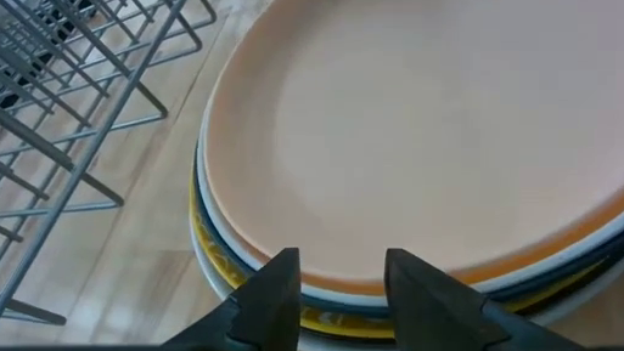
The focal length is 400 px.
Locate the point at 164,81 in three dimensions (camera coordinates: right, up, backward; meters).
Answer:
(-0.141, 0.089, -0.380)

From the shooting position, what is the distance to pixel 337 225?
0.502 feet

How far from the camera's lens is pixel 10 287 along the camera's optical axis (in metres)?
0.149

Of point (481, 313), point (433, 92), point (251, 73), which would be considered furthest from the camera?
point (251, 73)

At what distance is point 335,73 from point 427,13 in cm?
5.2

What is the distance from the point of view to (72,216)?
310 millimetres

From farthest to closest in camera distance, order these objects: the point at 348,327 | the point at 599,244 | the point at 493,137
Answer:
1. the point at 493,137
2. the point at 348,327
3. the point at 599,244

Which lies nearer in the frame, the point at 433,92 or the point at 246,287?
the point at 246,287

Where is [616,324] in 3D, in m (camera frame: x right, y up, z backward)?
(0.102, -0.050, -0.130)

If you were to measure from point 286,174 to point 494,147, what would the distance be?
8.5 cm

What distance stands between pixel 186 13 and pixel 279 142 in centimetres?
33.3

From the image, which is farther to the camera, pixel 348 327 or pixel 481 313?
pixel 348 327

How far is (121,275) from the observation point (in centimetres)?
24.7

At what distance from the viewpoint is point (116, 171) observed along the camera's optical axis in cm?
32.2

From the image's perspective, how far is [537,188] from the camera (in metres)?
0.127

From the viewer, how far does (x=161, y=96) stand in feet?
1.199

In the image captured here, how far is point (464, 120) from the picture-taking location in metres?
0.159

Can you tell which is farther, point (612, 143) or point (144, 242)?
point (144, 242)

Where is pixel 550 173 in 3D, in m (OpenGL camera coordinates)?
(0.077, 0.001, -0.128)

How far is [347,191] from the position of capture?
163mm

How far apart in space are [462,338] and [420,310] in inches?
0.67

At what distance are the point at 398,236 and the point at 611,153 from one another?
69 mm

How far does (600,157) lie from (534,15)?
0.074m
